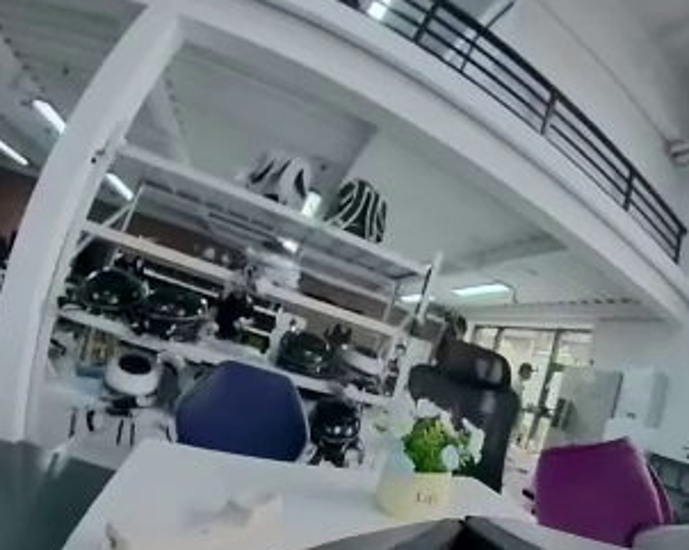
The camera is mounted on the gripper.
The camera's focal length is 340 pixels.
**Question:** What is the true 3D distance from the surface at x=548, y=418 to the surface at x=455, y=33 in feet? Just the number.
**Answer:** 14.0

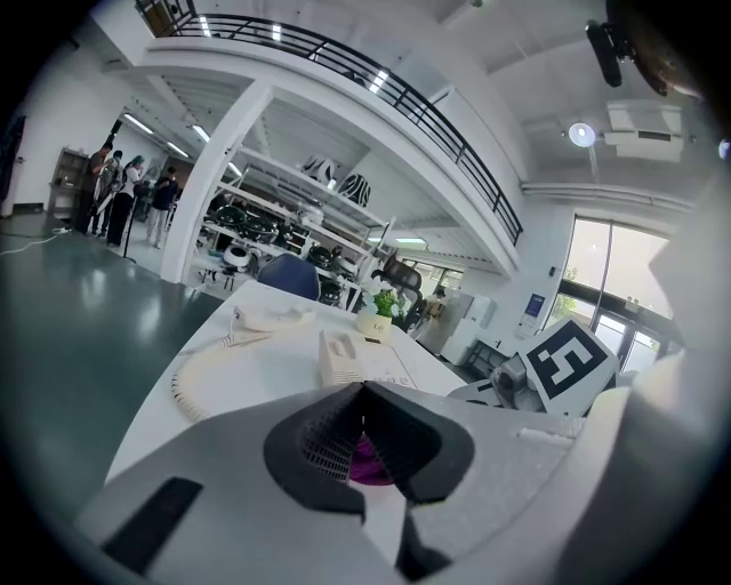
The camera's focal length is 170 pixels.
**Question:** What is the true 3D distance from the surface at x=449, y=294 to the surface at x=432, y=279 in feet? Just the number.
**Answer:** 3.4

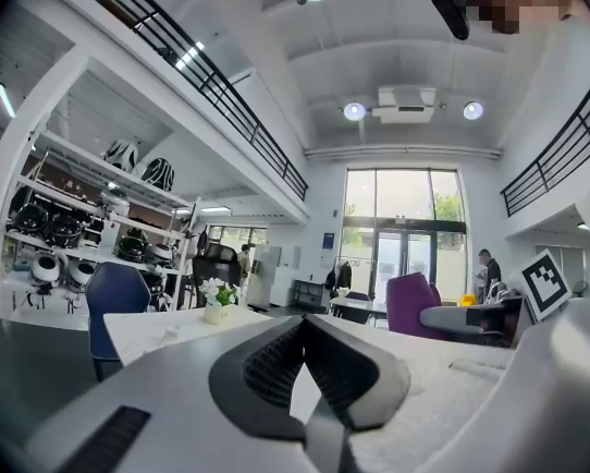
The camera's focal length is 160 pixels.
**Question:** What is the true 3D distance from the surface at x=256, y=185 to the surface at x=287, y=174 in feet? Just the number.
**Answer:** 4.9

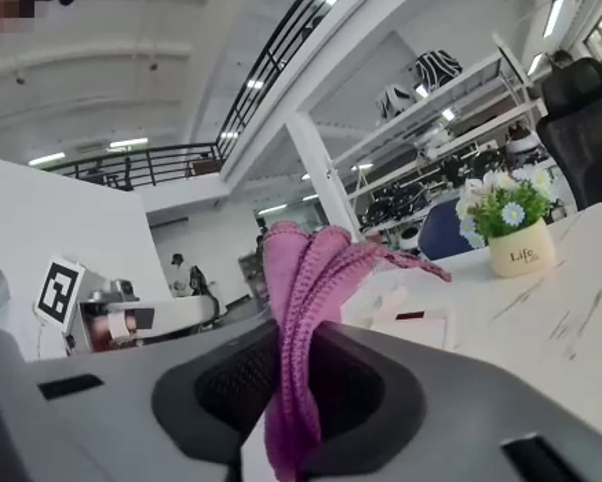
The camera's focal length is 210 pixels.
**Question:** What is the true 3D distance from the surface at x=471, y=281 to the surface at x=345, y=42 in feet? Just the number.
**Answer:** 7.2

